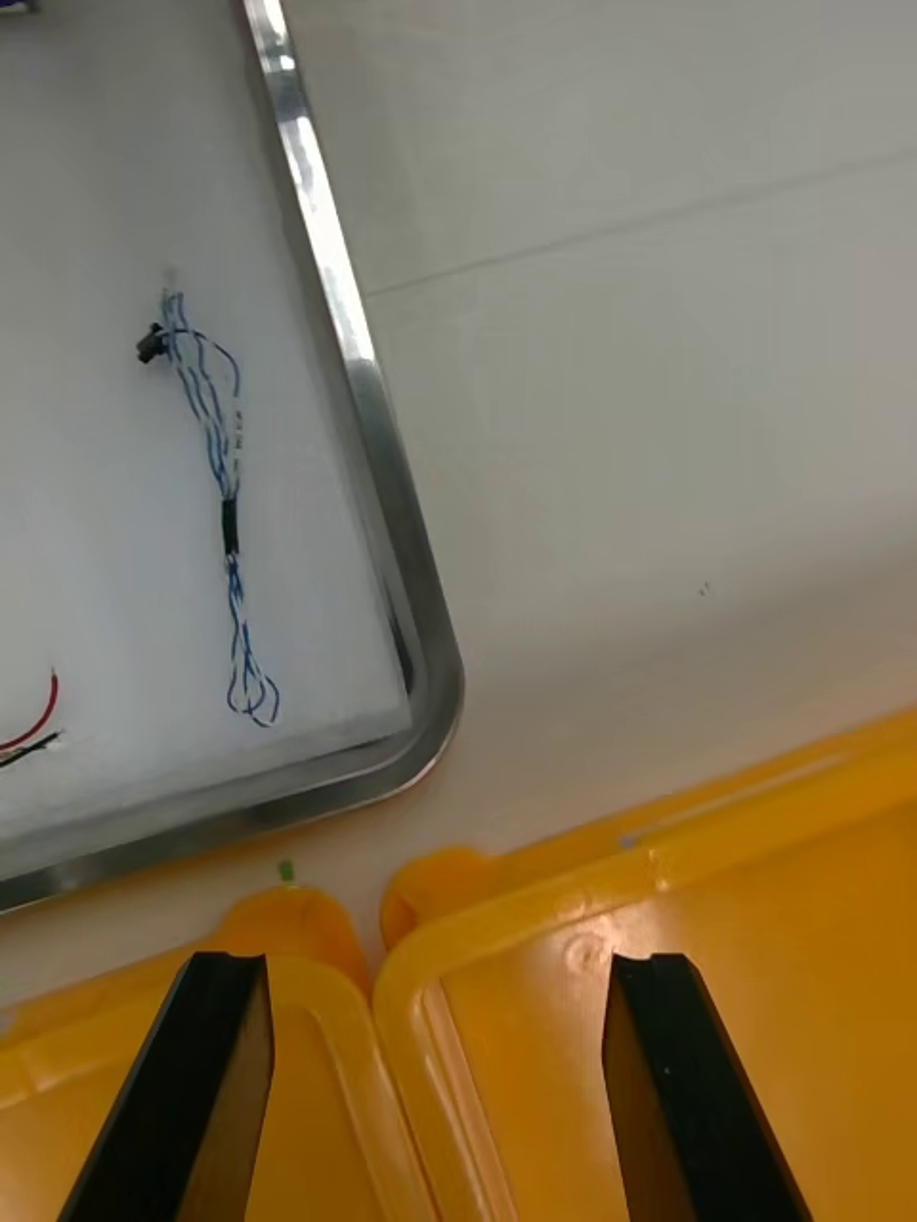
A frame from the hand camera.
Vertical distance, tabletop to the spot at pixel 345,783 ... 3 cm.
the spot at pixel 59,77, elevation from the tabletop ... 0 cm.
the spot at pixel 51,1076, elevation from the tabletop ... 6 cm.
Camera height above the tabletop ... 27 cm.
